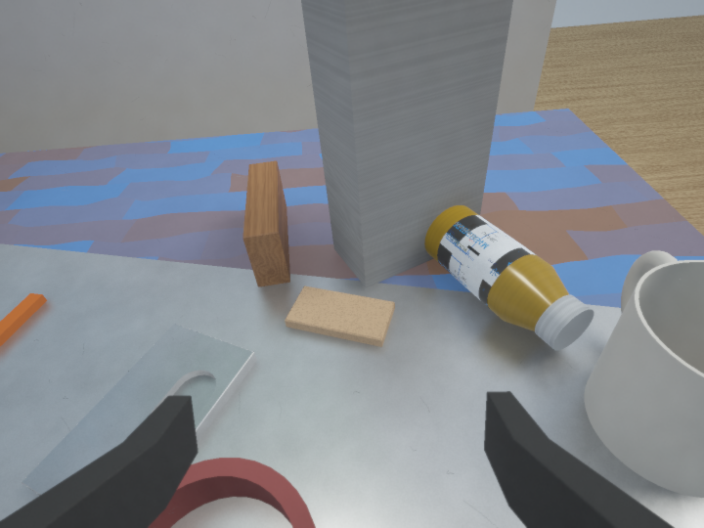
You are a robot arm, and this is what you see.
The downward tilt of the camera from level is 41 degrees.
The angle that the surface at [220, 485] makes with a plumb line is 0 degrees.
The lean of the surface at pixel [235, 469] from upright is 90 degrees.
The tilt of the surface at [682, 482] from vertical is 1 degree.
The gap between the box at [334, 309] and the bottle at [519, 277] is 4 centimetres.
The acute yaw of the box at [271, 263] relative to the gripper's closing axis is 81 degrees.
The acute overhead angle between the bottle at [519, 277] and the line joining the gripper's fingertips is 61 degrees.
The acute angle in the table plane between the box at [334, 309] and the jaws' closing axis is 18 degrees.
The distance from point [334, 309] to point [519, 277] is 12 centimetres.
